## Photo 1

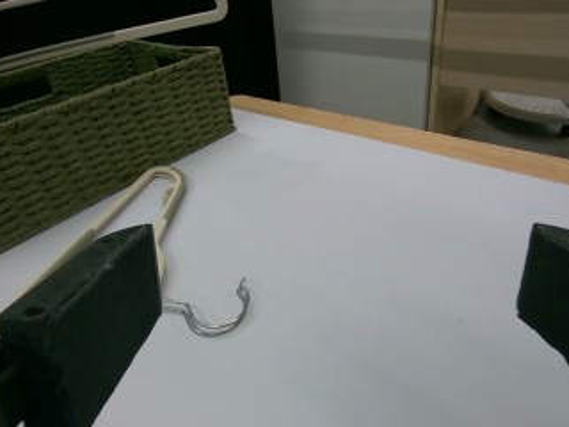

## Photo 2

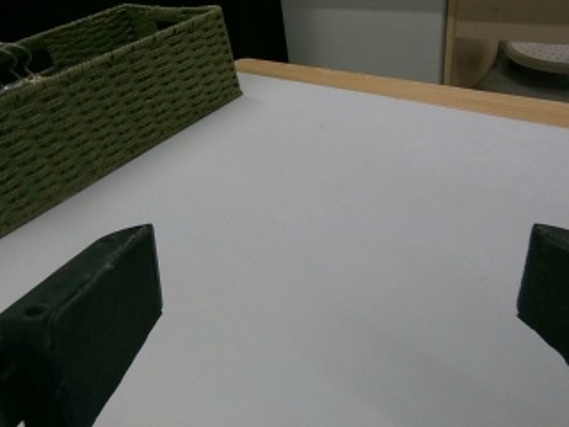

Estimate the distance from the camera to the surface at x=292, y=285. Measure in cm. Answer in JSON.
{"answer_cm": 28.9}
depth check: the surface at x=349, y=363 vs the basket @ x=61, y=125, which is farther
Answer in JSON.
{"answer": "basket @ x=61, y=125"}
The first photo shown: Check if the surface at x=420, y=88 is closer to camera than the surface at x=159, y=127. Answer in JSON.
{"answer": false}
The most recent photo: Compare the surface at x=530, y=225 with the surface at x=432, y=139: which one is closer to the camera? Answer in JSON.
{"answer": "surface at x=530, y=225"}
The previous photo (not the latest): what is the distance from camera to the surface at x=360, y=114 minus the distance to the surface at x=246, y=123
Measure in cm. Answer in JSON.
{"answer_cm": 108.8}
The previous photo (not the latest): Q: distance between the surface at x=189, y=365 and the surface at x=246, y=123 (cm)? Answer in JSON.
{"answer_cm": 42.6}
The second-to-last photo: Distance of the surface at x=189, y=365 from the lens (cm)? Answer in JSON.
{"answer_cm": 27.5}
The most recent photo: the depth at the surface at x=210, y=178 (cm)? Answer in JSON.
{"answer_cm": 42.2}
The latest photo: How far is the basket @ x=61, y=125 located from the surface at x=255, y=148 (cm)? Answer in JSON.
{"answer_cm": 20.4}
